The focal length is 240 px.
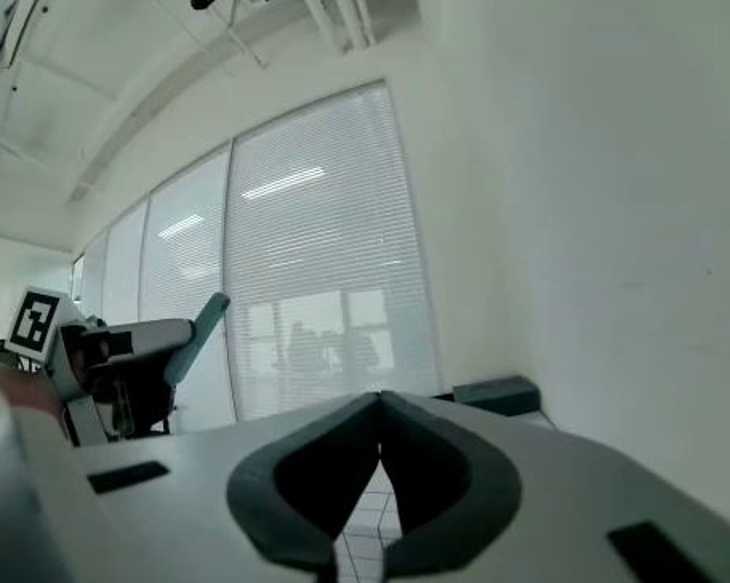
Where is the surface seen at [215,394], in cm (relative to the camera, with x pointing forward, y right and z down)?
(120.5, -84.1, 58.3)

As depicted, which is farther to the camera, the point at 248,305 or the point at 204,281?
the point at 204,281

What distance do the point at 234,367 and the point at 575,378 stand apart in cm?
138.4

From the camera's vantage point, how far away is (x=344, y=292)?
102.8 centimetres

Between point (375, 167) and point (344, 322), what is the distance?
71.6 centimetres

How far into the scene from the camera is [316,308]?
1.06 metres

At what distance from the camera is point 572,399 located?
0.38 meters

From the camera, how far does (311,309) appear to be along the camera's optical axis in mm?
1068

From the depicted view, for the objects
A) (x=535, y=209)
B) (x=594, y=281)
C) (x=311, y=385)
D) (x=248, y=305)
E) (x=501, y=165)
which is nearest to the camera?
(x=594, y=281)

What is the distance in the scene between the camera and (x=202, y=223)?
133.9cm

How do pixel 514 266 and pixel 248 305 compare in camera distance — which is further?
pixel 248 305

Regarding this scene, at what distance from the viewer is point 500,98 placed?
46.3 centimetres

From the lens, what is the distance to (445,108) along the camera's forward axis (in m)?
0.93

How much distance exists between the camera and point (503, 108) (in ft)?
1.53

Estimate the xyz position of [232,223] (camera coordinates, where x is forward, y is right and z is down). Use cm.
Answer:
(125.7, -75.2, -37.7)

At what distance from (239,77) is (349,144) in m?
1.42

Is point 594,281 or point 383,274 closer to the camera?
point 594,281

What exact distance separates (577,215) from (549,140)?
0.507 feet

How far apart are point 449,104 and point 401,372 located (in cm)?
124.1

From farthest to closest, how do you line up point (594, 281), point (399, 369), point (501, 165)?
1. point (399, 369)
2. point (501, 165)
3. point (594, 281)

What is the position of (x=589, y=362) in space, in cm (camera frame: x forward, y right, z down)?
(32.2, 39.5, 13.3)

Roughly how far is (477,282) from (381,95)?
3.569ft

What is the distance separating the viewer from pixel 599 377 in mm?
291
